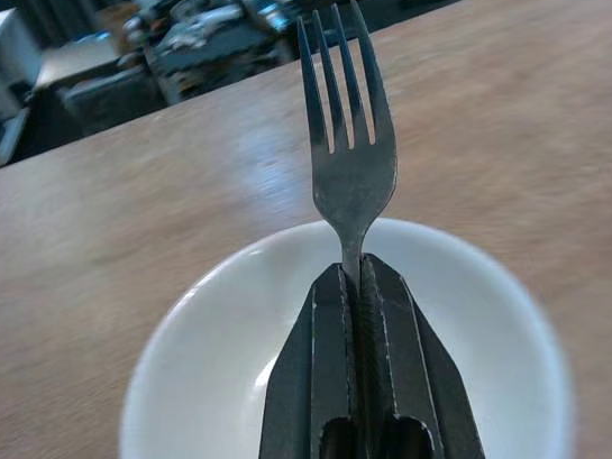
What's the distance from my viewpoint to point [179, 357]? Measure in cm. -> The depth is 19.1 centimeters.
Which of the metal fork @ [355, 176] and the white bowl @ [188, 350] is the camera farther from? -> I'd go with the white bowl.
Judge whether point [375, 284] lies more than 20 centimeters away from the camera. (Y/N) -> N
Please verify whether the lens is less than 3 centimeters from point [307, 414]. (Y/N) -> N
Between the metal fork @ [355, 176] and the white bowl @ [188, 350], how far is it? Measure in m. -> They're about 0.115 meters apart.
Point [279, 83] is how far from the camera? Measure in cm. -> I'd estimate 48.2 centimeters.
